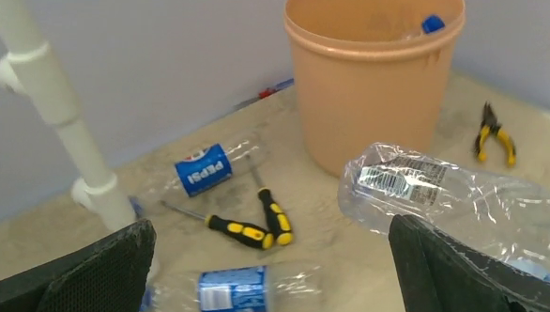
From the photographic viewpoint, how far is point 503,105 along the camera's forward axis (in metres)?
0.73

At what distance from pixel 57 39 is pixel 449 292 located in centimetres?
63.6

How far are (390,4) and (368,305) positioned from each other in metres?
0.45

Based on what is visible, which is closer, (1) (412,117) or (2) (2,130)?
(1) (412,117)

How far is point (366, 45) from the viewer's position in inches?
17.61

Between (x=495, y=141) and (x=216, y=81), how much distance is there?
1.660 ft

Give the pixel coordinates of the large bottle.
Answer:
(479, 210)

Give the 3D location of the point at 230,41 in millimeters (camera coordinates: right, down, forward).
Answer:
(-80, -208, 743)

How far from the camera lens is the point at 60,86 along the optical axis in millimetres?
354

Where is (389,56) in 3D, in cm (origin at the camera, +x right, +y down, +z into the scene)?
(12.9, -11.1, 44.8)

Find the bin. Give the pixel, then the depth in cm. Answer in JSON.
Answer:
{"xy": [375, 106], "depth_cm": 50.7}

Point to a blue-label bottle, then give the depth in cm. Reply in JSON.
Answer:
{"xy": [230, 292], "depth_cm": 45.6}

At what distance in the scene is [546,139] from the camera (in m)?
0.65

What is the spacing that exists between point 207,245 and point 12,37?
1.148ft

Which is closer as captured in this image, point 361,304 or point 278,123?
point 361,304

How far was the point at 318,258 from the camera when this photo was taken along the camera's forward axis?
53.7 centimetres

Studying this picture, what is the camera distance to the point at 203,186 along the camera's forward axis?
62.5 centimetres

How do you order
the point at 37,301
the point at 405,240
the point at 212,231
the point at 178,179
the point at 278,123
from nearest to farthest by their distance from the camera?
1. the point at 37,301
2. the point at 405,240
3. the point at 212,231
4. the point at 178,179
5. the point at 278,123

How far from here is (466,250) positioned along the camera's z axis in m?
0.10

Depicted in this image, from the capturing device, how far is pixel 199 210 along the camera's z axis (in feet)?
2.04
